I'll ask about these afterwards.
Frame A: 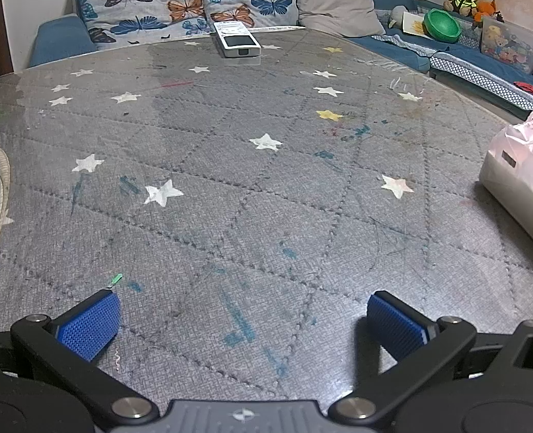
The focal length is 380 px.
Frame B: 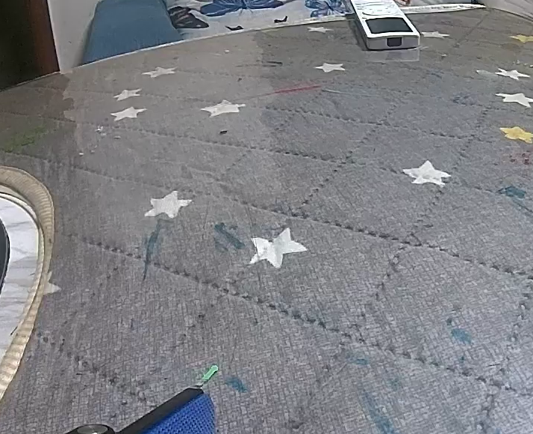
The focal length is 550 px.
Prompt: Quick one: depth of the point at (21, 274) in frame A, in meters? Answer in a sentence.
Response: The z-distance from the camera to the point at (21, 274) in frame A is 0.16m.

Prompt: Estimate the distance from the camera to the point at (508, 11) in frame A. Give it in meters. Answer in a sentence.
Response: Relative to the camera, the point at (508, 11) in frame A sits at a depth of 2.04m.

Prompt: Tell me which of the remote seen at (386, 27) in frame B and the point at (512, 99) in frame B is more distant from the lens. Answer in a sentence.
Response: Checking the remote seen at (386, 27) in frame B against the point at (512, 99) in frame B, the farther from the camera turns out to be the remote seen at (386, 27) in frame B.

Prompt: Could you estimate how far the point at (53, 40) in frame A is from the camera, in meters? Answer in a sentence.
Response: From where the picture was taken, the point at (53, 40) in frame A is about 1.08m away.

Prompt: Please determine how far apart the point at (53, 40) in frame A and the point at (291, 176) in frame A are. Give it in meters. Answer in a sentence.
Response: From the point at (53, 40) in frame A to the point at (291, 176) in frame A it is 1.28m.

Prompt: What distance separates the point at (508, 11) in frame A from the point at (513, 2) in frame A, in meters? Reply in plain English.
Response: Straight-line distance, the point at (508, 11) in frame A to the point at (513, 2) in frame A: 0.08m.

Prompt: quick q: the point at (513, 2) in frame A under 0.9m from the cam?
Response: No.

